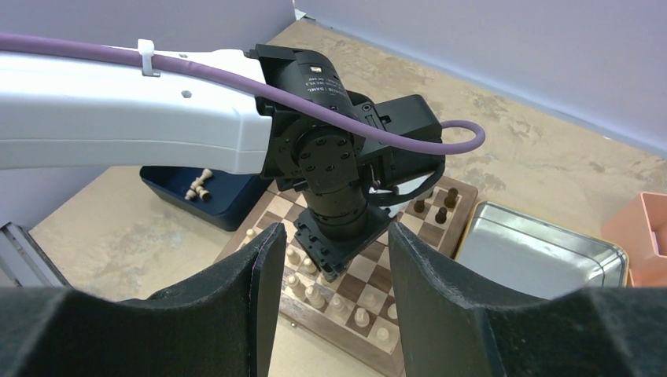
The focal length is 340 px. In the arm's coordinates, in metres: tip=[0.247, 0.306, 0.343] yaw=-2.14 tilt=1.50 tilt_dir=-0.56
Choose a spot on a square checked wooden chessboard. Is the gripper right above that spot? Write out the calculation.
Square checked wooden chessboard: pixel (362, 288)
Going straight down, the gripper lands at: (367, 353)
Gap right in the picture ≈ -0.004 m
Gap up in the picture ≈ 0.077 m
Picture right, in the arm's axes = (cos(yaw), sin(yaw)) = (cos(-2.14), sin(-2.14)) = (-0.539, -0.842)
Picture up, in the arm's axes = (-sin(yaw), cos(yaw)) = (0.842, -0.539)
Move = gap right × picture right + gap up × picture up = -0.004 × (-0.539, -0.842) + 0.077 × (0.842, -0.539) = (0.067, -0.038) m
Goal = tip + move = (0.247, 0.306) + (0.067, -0.038) = (0.314, 0.268) m
Length of the move = √(0.067² + (-0.038)²) = 0.077 m
Lined up (within 0.02 m)? 0.077 ≥ 0.02, so no
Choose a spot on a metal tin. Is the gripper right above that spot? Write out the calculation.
Metal tin: pixel (536, 257)
Going straight down, the gripper lands at: (367, 353)
Gap right in the picture ≈ 0.235 m
Gap up in the picture ≈ 0.119 m
Picture right, in the arm's axes = (cos(yaw), sin(yaw)) = (cos(-2.14), sin(-2.14)) = (-0.539, -0.842)
Picture up, in the arm's axes = (-sin(yaw), cos(yaw)) = (0.842, -0.539)
Move = gap right × picture right + gap up × picture up = 0.235 × (-0.539, -0.842) + 0.119 × (0.842, -0.539) = (-0.026, -0.262) m
Goal = tip + move = (0.247, 0.306) + (-0.026, -0.262) = (0.221, 0.044) m
Length of the move = √((-0.026)² + (-0.262)²) = 0.263 m
Lined up (within 0.02 m)? 0.263 ≥ 0.02, so no
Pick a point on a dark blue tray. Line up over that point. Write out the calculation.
Dark blue tray: pixel (230, 214)
Going straight down, the gripper lands at: (367, 353)
Gap right in the picture ≈ -0.190 m
Gap up in the picture ≈ 0.184 m
Picture right, in the arm's axes = (cos(yaw), sin(yaw)) = (cos(-2.14), sin(-2.14)) = (-0.539, -0.842)
Picture up, in the arm's axes = (-sin(yaw), cos(yaw)) = (0.842, -0.539)
Move = gap right × picture right + gap up × picture up = -0.190 × (-0.539, -0.842) + 0.184 × (0.842, -0.539) = (0.257, 0.061) m
Goal = tip + move = (0.247, 0.306) + (0.257, 0.061) = (0.504, 0.367) m
Length of the move = √(0.257² + 0.061²) = 0.264 m
Lined up before moving (within 0.02 m)? 0.264 ≥ 0.02, so no
